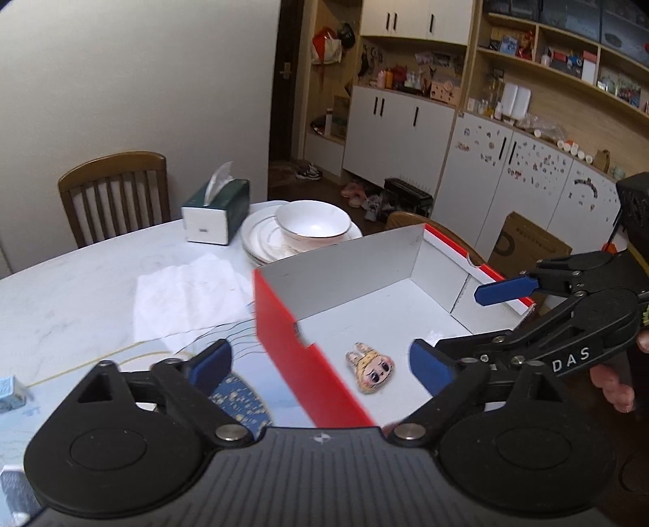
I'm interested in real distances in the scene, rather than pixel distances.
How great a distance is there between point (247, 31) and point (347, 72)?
70.38 inches

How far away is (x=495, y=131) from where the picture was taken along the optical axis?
1.475 metres

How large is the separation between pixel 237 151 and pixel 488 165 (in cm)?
145.2

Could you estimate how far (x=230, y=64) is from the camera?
96.6 centimetres

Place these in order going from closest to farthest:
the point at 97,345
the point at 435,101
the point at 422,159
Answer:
the point at 97,345, the point at 435,101, the point at 422,159

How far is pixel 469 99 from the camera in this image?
5.195 ft

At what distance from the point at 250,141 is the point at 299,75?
77.77 inches

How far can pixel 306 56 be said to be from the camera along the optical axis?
2448 millimetres

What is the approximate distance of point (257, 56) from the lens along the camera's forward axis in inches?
39.65

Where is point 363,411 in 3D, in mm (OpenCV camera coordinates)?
(29, 99, 196)

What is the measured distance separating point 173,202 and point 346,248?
1054 mm

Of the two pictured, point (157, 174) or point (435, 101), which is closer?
point (157, 174)

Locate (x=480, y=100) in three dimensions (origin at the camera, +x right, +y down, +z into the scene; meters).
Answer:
(1.064, -1.138, 1.597)

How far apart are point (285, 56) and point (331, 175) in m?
1.336

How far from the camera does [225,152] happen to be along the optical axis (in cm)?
118.8

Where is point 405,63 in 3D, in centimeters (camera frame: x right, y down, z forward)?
(71.7, -175.5, 207.7)

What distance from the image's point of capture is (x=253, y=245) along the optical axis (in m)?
0.461

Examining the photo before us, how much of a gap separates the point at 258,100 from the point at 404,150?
1.296m

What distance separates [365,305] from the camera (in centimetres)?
44.1

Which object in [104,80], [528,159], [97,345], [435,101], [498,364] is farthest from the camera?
[435,101]

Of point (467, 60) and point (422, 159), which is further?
point (422, 159)

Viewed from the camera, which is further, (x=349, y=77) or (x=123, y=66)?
(x=349, y=77)

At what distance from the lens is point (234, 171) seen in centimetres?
126.9
